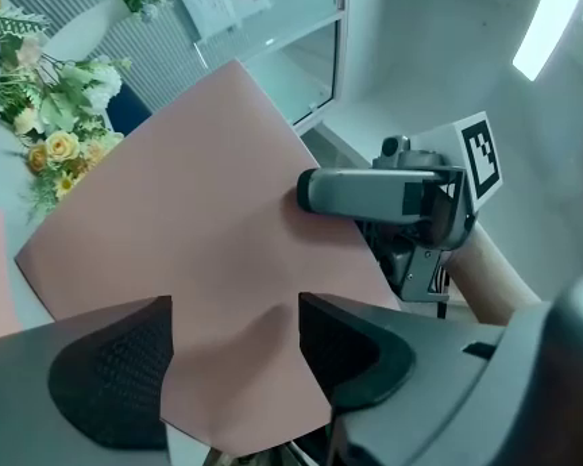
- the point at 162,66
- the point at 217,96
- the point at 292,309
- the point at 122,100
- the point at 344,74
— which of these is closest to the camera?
the point at 217,96

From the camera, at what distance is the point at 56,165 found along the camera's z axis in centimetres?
12.0

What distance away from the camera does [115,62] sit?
0.165 meters

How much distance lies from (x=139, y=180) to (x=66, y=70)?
0.244m

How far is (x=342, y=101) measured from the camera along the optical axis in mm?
2056

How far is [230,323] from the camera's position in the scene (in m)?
0.119

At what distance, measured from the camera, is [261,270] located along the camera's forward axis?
0.121 metres

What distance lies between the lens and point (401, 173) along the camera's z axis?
0.116m

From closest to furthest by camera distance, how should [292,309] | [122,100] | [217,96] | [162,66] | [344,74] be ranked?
[217,96], [292,309], [122,100], [162,66], [344,74]

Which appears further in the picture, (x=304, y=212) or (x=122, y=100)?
(x=122, y=100)

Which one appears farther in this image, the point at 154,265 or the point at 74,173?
the point at 74,173

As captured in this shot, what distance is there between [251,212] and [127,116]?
927 millimetres

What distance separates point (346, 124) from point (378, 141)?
392 mm

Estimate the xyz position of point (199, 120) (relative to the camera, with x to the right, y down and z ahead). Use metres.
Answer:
(-0.052, -0.066, 0.100)

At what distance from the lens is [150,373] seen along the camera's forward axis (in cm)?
6.2

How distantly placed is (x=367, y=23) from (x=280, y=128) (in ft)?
7.219

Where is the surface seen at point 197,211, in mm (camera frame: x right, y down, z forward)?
(-54, -12, 110)

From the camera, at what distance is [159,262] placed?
10.7 centimetres

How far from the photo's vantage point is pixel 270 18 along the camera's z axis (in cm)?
81.1

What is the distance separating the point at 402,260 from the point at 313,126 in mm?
2278

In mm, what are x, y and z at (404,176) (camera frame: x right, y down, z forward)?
(68, -31, 116)

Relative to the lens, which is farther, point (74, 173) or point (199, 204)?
point (74, 173)

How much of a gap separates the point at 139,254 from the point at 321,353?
0.111m
